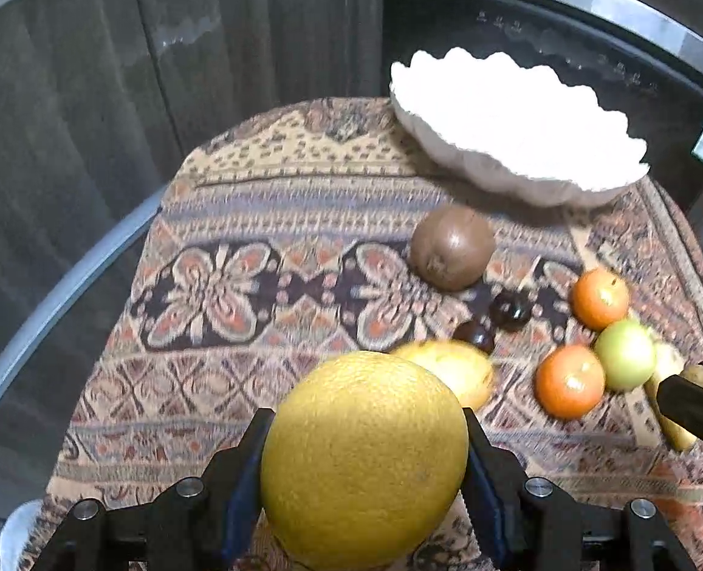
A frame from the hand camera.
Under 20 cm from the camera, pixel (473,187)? no
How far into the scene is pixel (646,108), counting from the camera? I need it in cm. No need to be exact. 37 cm
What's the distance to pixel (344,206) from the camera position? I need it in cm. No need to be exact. 32 cm
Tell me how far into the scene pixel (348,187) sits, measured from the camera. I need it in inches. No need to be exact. 13 in
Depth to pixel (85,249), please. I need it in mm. 360 mm
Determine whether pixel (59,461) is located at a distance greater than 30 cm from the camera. no
